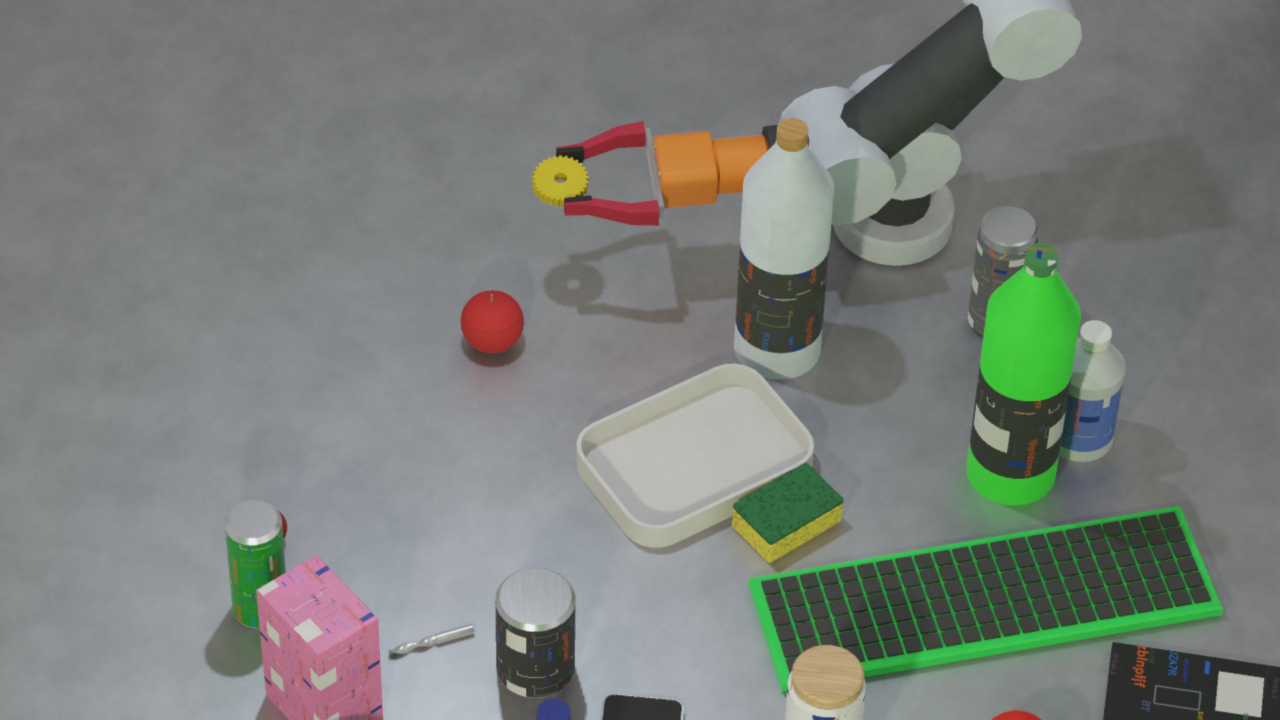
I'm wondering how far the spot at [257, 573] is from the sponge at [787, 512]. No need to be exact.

0.5 meters

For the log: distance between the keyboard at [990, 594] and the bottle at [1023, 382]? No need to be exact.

0.2 meters

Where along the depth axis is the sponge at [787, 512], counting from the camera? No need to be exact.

3.7 meters

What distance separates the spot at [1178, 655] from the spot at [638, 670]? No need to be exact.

0.5 meters

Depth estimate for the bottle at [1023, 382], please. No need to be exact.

3.6 meters

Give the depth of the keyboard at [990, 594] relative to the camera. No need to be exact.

3.6 meters

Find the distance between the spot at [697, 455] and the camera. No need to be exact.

3.8 meters

